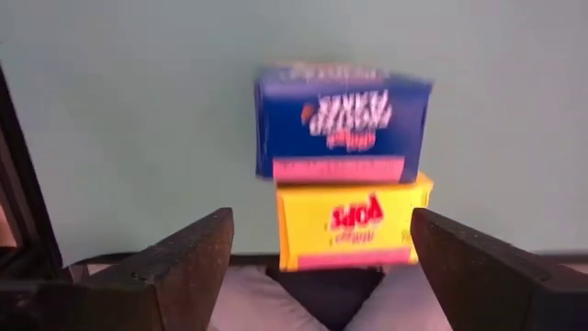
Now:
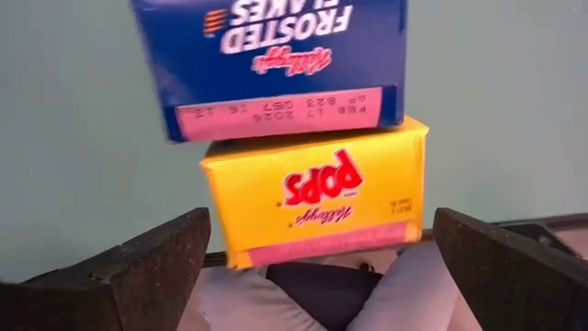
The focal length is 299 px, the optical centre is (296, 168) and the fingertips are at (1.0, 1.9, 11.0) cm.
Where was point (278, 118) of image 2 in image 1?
[335, 171]
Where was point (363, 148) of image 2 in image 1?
[387, 194]
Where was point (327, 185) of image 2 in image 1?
[360, 217]
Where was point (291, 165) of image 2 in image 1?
[338, 201]
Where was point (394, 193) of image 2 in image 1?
[405, 227]
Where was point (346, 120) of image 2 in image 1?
[379, 176]
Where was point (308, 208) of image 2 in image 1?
[345, 232]
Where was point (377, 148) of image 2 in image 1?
[396, 195]
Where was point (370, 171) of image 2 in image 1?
[390, 210]
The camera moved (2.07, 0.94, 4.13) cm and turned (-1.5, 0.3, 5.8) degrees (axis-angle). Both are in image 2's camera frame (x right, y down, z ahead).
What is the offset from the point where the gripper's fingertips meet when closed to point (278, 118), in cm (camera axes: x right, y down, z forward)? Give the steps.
In image 1: (335, 171)
Lens distortion: small
Corrected for the turn = (335, 171) rotated by (1.5, -0.3, -5.8) degrees = (333, 159)
Parallax in x = 333 - 278 = 55 px
Pixels from centre = 333 - 296 = 37 px
Depth = (focal length · move right - pixels from centre · move ahead) / parallax = (299 · 2.07 - 37 · 4.13) / 55 = (618.93 - 152.81) / 55 = 466.12 / 55 = 8.5 cm
Right of the camera = (x - centre x) · depth / focal length = (278 - 296) · 8.5 / 299 = -0.5 cm
Down from the camera = (y - centre y) · depth / focal length = (118 - 168) · 8.5 / 299 = -1.4 cm
From the fingertips = (right, down, depth) - fingertips = (-0.5, -1.4, 8.5) - (1.0, 1.9, 11.0) = (-1.5, -3.3, -2.5) cm
Would the fingertips close on that exact spot? no
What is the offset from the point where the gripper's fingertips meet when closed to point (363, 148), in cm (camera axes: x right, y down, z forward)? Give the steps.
In image 1: (387, 194)
Lens distortion: small
Corrected for the turn = (387, 194) rotated by (1.5, -0.3, -5.8) degrees = (387, 177)
Parallax in y = 177 - 148 = 29 px
Pixels from centre = 177 - 168 = 9 px
Depth = (focal length · move down - pixels from centre · move ahead) / parallax = (299 · 0.94 - 9 · 4.13) / 29 = (281.06 - 37.17) / 29 = 243.89 / 29 = 8.4 cm
Right of the camera = (x - centre x) · depth / focal length = (363 - 296) · 8.4 / 299 = 1.9 cm
Down from the camera = (y - centre y) · depth / focal length = (148 - 168) · 8.4 / 299 = -0.6 cm
From the fingertips = (right, down, depth) - fingertips = (1.9, -0.6, 8.4) - (1.0, 1.9, 11.0) = (0.9, -2.5, -2.6) cm
Would the fingertips close on that exact spot? no
